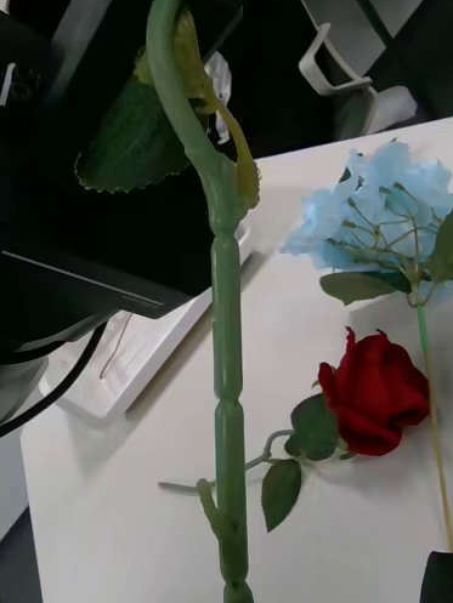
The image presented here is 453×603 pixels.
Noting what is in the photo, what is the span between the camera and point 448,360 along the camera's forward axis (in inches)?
14.00

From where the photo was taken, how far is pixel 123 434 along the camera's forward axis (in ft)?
2.091

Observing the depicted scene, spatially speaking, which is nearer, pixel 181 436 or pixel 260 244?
pixel 181 436

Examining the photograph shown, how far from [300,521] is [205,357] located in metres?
0.284

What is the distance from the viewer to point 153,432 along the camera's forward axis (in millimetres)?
587

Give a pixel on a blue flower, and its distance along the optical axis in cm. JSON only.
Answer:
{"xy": [380, 216], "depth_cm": 35.5}

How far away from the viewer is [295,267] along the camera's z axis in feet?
1.941

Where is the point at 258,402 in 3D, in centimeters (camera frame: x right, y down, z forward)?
(3.2, 10.2, 48.0)

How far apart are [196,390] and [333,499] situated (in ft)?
0.856

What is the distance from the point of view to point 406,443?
0.337m

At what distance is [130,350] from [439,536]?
1.891 ft

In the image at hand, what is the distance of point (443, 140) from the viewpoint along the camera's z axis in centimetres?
53.8

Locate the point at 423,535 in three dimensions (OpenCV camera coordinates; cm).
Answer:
(12.0, 14.3, 28.8)

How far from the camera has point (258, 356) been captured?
53.1 cm

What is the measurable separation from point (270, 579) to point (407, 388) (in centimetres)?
17.3

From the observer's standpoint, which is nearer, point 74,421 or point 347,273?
point 347,273

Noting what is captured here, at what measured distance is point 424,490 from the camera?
306mm

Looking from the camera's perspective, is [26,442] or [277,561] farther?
[26,442]
